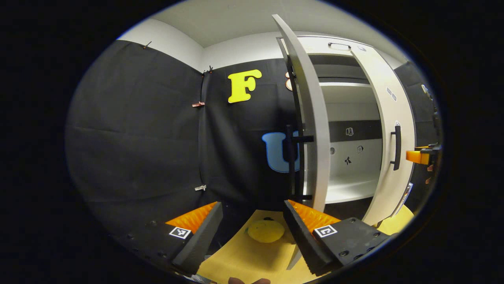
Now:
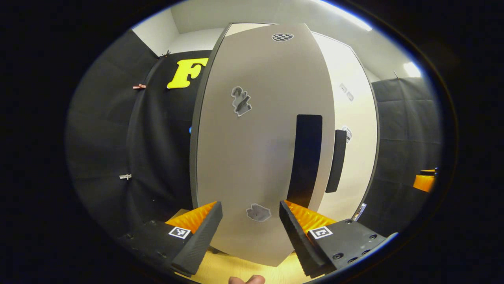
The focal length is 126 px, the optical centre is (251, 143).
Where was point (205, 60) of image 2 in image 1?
[256, 72]
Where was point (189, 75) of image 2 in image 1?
[247, 88]
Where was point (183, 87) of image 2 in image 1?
[246, 100]
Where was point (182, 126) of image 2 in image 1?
[254, 136]
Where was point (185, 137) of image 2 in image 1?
[260, 146]
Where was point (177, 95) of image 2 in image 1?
[241, 108]
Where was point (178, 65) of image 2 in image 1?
[230, 79]
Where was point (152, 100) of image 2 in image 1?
[217, 116]
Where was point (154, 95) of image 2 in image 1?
[217, 111]
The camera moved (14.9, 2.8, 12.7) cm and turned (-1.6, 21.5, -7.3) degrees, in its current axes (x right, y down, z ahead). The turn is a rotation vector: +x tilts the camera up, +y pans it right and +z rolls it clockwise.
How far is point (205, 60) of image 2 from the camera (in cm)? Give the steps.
Same point in image 1: (256, 72)
Lens distortion: too large to triangulate
Depth by eye ≈ 74.3 cm
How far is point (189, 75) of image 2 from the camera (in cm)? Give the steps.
Same point in image 1: (247, 88)
Lens distortion: too large to triangulate
Depth by eye ≈ 72.5 cm
